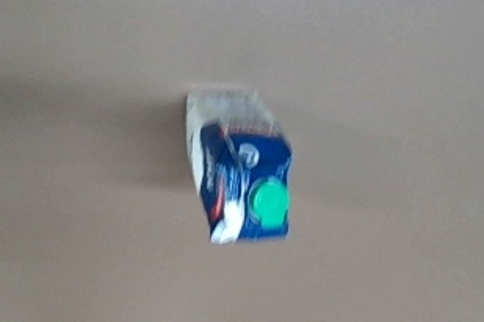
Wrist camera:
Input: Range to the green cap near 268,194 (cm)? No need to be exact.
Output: It's about 47 cm away.
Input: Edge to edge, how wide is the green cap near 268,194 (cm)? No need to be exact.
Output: About 3 cm.
